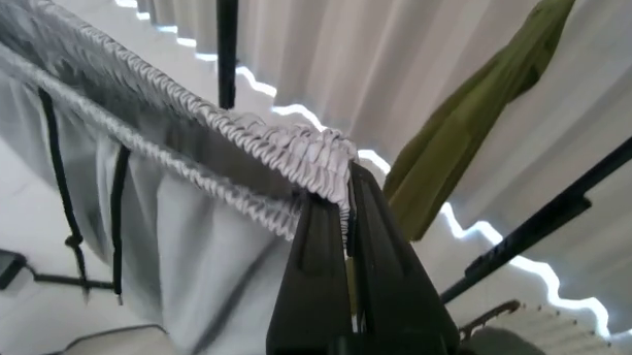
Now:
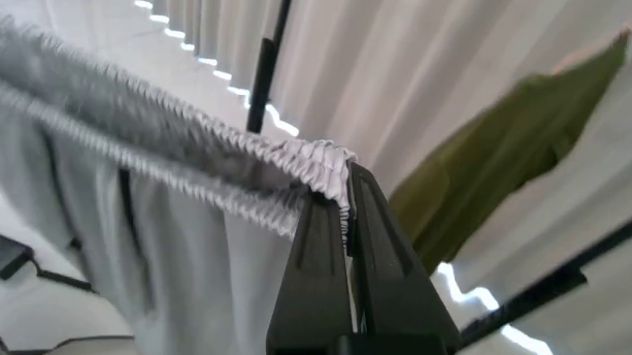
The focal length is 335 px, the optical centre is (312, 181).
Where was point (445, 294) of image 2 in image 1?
[446, 232]
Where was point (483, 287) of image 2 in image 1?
[483, 220]
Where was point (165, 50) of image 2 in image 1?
[120, 20]
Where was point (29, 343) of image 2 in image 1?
[41, 346]
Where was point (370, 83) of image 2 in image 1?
[344, 26]
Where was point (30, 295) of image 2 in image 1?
[31, 301]
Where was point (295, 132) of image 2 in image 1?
[273, 92]
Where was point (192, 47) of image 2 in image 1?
[148, 16]
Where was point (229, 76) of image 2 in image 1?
[194, 43]
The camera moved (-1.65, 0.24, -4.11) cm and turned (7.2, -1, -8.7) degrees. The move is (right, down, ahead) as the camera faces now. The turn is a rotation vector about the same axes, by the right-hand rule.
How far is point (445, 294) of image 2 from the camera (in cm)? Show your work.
Same point in image 1: (446, 232)
Lens distortion: small
Corrected for the turn = (446, 232) rotated by (-7.2, 1, 8.7) degrees = (444, 298)
Disparity in y = 298 - 294 = 4 px, too small to triangulate
Depth by eye ≈ 133.2 cm
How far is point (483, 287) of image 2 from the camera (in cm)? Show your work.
Same point in image 1: (483, 220)
Lens distortion: small
Corrected for the turn = (483, 220) rotated by (-7.2, 1, 8.7) degrees = (484, 291)
Disparity in y = 291 - 287 = 4 px, too small to triangulate
Depth by eye ≈ 133.2 cm
